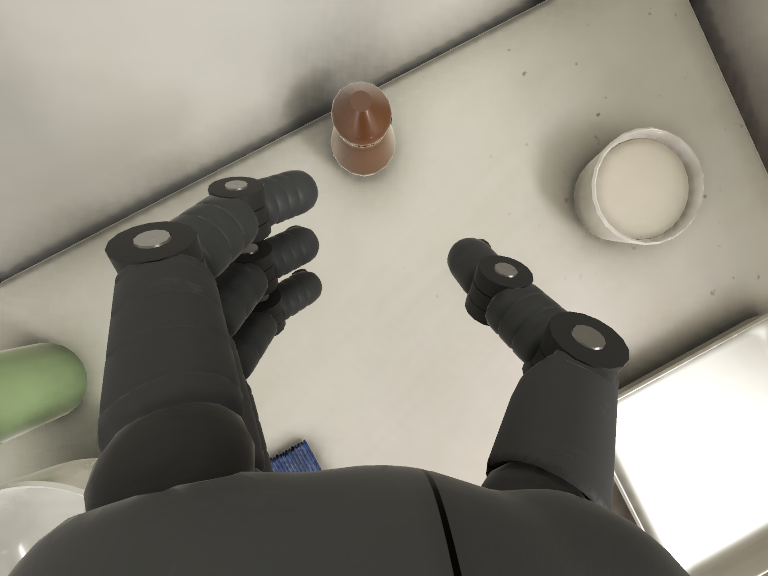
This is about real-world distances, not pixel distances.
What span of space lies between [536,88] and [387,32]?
12.9 cm

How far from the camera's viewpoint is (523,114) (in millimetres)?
254

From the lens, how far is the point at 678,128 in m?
0.259

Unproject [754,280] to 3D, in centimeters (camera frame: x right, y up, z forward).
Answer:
(31.3, 0.6, 26.6)

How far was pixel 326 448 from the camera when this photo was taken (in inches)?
10.10

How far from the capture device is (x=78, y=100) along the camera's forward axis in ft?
0.483

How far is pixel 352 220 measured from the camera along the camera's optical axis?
25.1 centimetres

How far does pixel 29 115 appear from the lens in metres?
0.142

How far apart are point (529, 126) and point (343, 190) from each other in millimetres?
159

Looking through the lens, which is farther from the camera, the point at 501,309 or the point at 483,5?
the point at 483,5

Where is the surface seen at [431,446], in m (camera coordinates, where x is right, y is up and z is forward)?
(0.039, -0.131, 0.260)

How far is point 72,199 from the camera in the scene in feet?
0.679

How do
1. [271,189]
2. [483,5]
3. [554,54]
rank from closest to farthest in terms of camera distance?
[271,189] → [483,5] → [554,54]

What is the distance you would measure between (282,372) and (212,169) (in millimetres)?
173

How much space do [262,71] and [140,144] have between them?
8.7cm

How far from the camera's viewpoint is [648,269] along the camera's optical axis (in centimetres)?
26.2

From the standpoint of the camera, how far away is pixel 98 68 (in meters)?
0.138

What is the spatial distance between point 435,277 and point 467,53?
7.08 inches

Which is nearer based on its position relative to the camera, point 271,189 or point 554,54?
point 271,189

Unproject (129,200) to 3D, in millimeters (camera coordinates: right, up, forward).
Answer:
(-193, 66, 238)

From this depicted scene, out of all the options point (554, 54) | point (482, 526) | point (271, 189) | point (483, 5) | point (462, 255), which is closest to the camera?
point (482, 526)

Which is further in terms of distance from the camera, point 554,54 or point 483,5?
point 554,54

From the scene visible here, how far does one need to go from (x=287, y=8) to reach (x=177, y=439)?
197 mm
